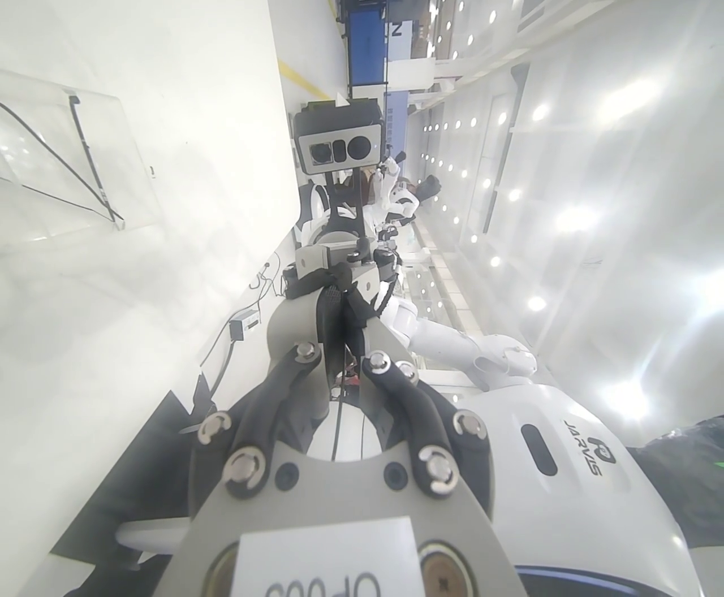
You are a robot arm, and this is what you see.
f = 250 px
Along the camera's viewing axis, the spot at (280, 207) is 0.64 m out.
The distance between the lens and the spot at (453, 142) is 6.34 m.
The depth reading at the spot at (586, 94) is 3.62 m.
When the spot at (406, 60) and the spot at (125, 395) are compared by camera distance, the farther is the spot at (406, 60).
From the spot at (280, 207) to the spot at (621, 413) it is 4.86 m.
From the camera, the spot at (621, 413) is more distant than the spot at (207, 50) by 2.90 m.
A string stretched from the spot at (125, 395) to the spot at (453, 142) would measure 7.81 m.
